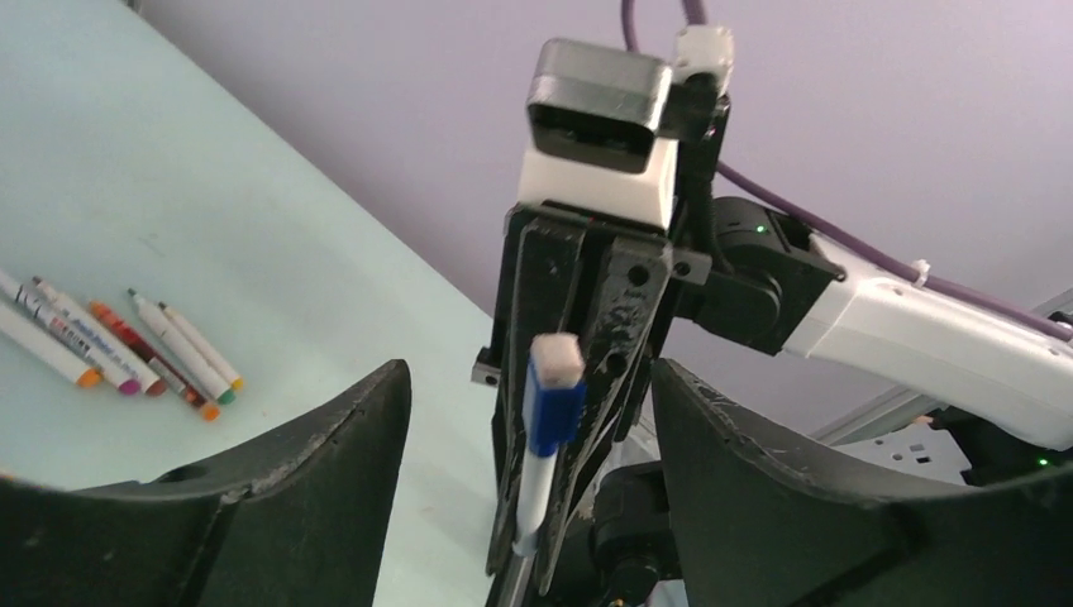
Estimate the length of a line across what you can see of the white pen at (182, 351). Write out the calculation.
Actual size ~ 11.5 cm
Opposite edges: (128, 291), (229, 402)
Apparent size = sqrt((229 - 128)**2 + (402 - 291)**2) = 150 px
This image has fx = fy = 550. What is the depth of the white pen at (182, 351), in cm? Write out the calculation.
Distance from the camera = focal length * actual size / apparent size = 550 * 11.5 / 150 = 42.2 cm
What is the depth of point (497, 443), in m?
0.222
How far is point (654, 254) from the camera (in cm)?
18.7
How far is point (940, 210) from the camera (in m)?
0.563
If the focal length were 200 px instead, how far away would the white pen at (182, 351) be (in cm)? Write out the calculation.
Distance from the camera = focal length * actual size / apparent size = 200 * 11.5 / 150 = 15.3 cm
